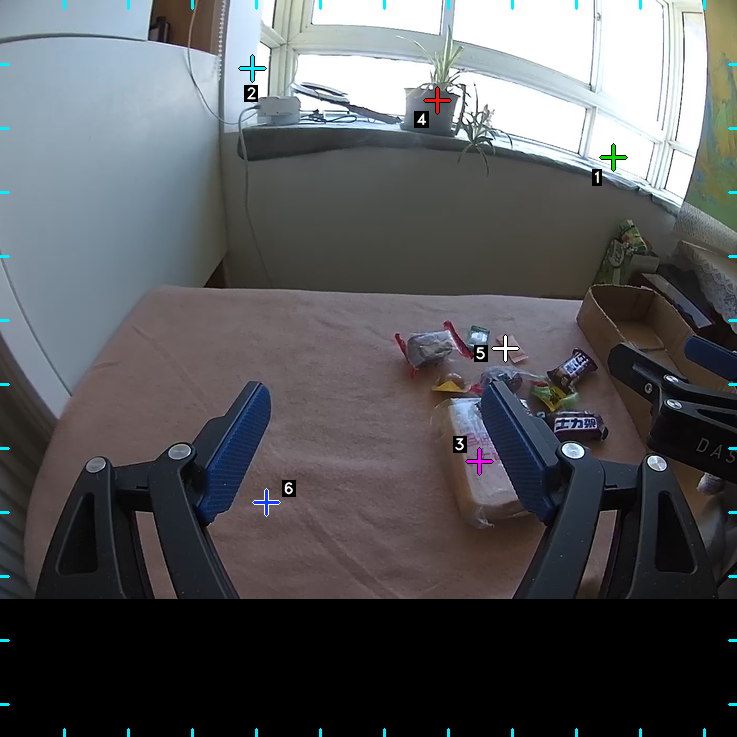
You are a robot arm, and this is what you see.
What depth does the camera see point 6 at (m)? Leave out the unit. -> 0.200
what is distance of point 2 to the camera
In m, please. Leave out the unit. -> 0.723
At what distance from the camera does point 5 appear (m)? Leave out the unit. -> 0.366
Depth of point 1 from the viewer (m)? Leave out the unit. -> 1.364
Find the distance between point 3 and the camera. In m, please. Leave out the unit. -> 0.211
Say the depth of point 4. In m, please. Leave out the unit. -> 0.651
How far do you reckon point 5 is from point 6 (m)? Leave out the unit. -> 0.310
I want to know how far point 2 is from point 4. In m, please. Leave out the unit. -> 0.550
